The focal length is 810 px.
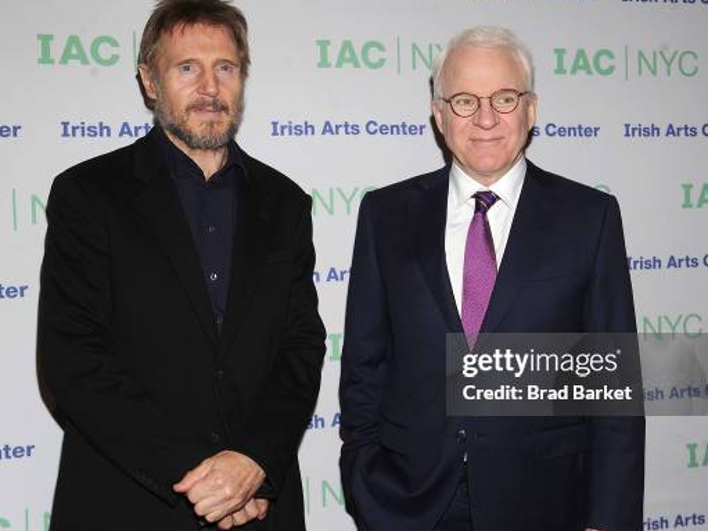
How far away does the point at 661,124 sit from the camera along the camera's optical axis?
3.46m

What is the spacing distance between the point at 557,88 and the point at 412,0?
70 cm

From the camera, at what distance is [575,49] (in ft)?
11.0

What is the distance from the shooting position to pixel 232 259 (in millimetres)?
2208

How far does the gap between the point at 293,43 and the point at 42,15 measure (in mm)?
871

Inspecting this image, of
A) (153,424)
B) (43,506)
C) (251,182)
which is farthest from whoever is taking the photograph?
(43,506)

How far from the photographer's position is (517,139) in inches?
86.1

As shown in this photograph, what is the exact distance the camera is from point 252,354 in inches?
86.6

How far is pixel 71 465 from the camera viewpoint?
217cm

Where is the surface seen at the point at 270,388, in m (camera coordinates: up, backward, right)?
(-0.34, -2.22, -0.23)

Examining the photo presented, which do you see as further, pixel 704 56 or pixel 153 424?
pixel 704 56

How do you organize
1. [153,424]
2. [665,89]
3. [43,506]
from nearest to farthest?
[153,424] → [43,506] → [665,89]

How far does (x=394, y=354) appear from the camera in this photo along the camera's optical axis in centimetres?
229

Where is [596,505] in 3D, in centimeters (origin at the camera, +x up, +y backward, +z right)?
(-62, -209, 63)

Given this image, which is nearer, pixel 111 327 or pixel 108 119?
pixel 111 327

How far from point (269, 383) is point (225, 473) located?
309 millimetres

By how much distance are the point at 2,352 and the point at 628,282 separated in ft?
6.72

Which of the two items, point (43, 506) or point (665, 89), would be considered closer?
point (43, 506)

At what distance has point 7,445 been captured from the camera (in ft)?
9.26

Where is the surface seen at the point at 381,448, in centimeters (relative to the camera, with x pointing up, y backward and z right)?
(-52, -229, 8)

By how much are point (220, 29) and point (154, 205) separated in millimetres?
550

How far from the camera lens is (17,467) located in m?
2.84

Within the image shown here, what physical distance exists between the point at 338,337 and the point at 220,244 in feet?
3.31
